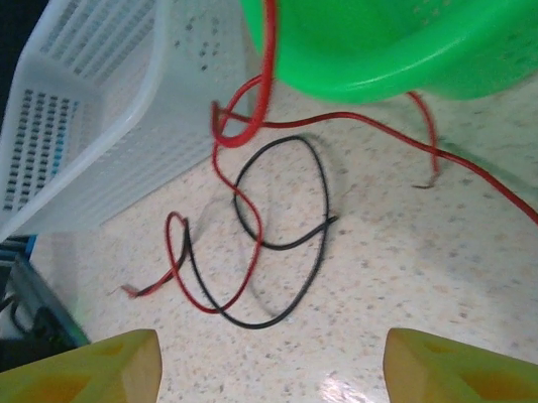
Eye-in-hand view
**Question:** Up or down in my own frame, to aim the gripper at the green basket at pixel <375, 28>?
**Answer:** up

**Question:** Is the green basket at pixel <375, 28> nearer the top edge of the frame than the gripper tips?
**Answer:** yes

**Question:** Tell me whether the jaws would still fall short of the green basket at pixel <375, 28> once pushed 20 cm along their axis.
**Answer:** no

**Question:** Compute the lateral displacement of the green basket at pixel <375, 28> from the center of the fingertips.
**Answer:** right 5.8 cm

